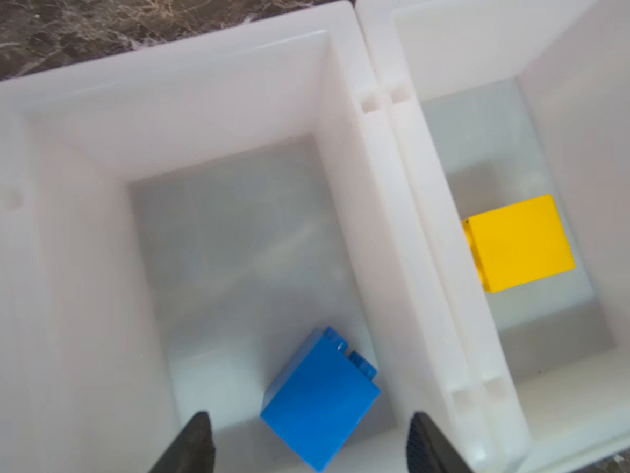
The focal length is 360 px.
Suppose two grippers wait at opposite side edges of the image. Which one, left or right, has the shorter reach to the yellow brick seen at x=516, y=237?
Right.
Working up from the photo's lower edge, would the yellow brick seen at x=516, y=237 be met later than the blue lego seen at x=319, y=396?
Yes.
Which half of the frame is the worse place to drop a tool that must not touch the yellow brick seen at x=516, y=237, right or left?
Right.
